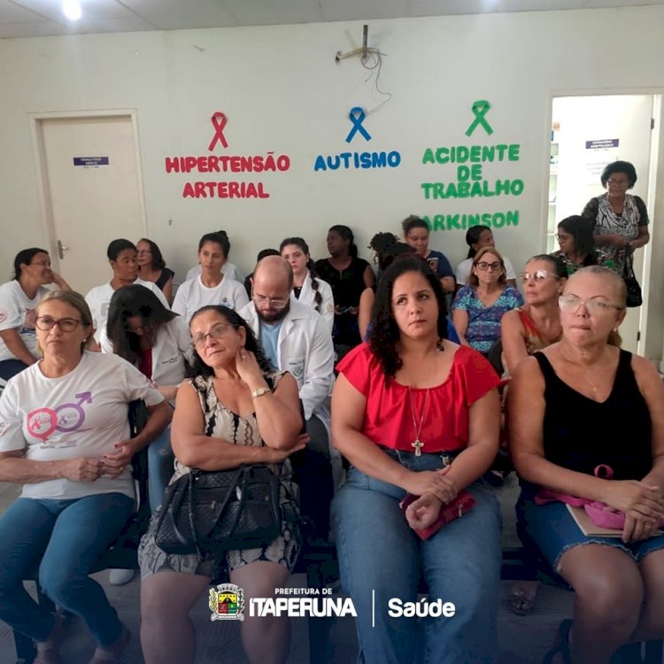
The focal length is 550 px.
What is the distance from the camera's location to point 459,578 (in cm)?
138

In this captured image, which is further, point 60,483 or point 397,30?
point 397,30

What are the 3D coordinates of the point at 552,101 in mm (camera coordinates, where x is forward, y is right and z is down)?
(4516, 1801, -1888)

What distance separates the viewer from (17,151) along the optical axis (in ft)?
16.2

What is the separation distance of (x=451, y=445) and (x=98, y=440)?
116 centimetres

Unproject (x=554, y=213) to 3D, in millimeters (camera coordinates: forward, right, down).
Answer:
(6000, 2422, -1286)

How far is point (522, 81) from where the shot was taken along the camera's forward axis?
4508mm

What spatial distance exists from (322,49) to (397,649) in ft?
14.7

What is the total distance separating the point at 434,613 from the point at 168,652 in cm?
69

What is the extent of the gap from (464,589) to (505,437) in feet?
1.81

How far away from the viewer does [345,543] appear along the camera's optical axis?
59.7 inches

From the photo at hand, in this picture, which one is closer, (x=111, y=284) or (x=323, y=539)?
(x=323, y=539)

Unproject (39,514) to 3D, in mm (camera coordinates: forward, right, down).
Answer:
(1720, -912, 570)

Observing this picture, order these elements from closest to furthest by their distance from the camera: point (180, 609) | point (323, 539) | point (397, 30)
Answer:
1. point (180, 609)
2. point (323, 539)
3. point (397, 30)

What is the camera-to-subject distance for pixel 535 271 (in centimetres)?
246

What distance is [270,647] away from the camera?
1.44m

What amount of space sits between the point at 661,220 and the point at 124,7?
181 inches

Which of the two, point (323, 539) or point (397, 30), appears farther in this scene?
point (397, 30)

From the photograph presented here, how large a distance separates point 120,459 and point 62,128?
423 cm

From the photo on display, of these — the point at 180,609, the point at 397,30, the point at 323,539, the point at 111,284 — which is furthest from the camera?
the point at 397,30

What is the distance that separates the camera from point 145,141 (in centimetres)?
483

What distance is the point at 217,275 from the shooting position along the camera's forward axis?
416cm

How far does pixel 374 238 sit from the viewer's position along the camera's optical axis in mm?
4594
